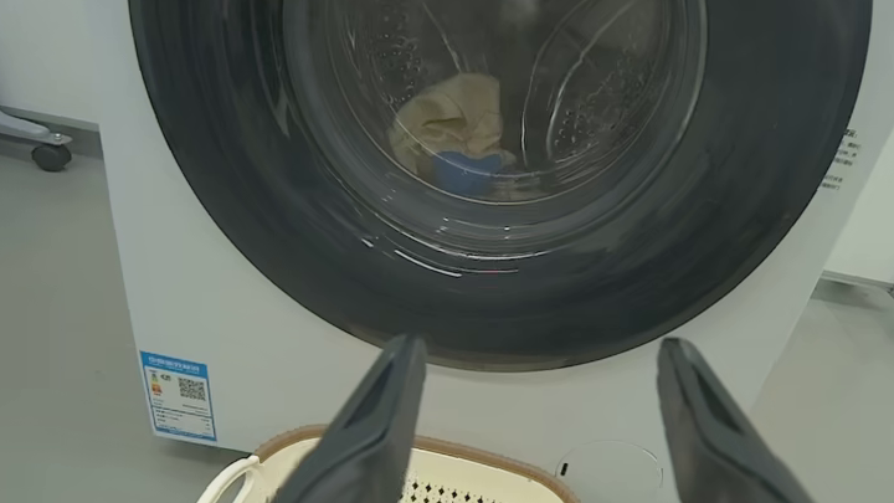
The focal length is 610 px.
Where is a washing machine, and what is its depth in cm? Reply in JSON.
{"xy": [628, 14], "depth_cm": 41.9}
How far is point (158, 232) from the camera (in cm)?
49.7
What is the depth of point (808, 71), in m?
0.381
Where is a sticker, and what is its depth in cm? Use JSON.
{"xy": [175, 376], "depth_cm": 57.4}
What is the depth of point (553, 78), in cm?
46.1
